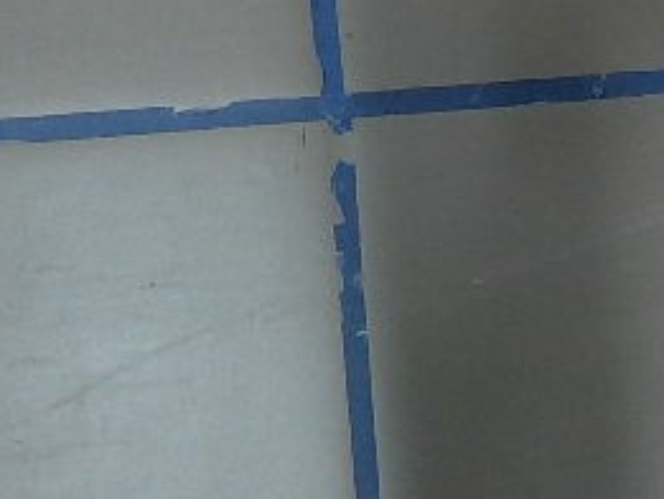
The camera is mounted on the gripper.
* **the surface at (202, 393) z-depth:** 48 cm.
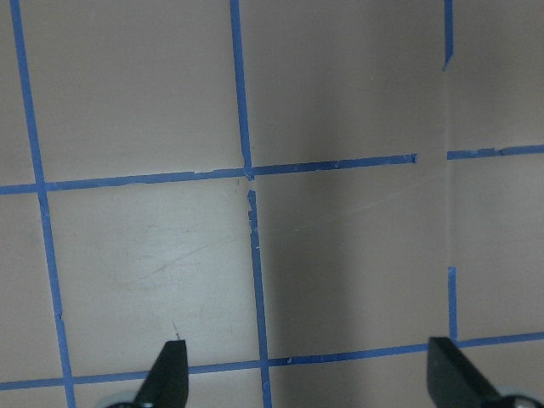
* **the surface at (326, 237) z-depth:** 47 cm.
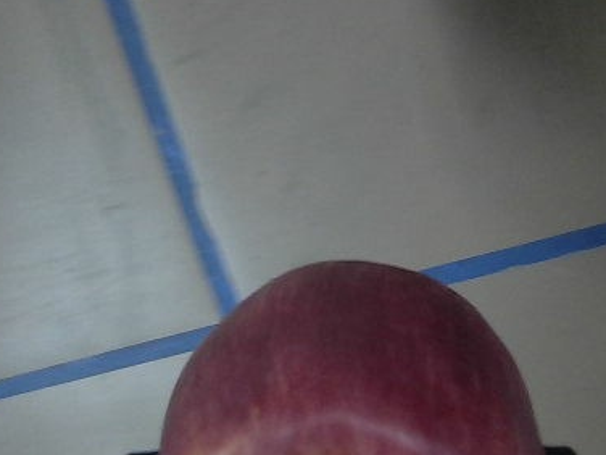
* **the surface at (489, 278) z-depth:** 32 cm.
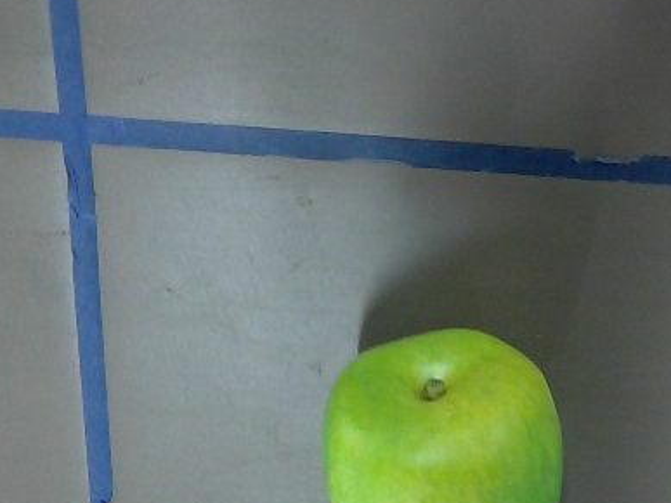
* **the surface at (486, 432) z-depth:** 23 cm.
